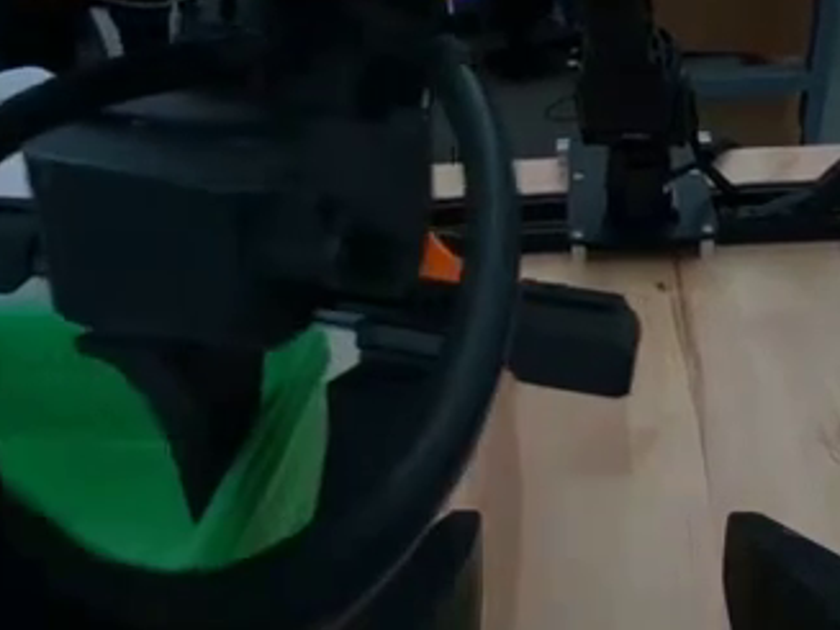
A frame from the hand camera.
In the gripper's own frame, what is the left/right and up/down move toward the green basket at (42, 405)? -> 20.8 cm left and 5.3 cm down.
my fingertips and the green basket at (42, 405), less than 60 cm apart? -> Yes.
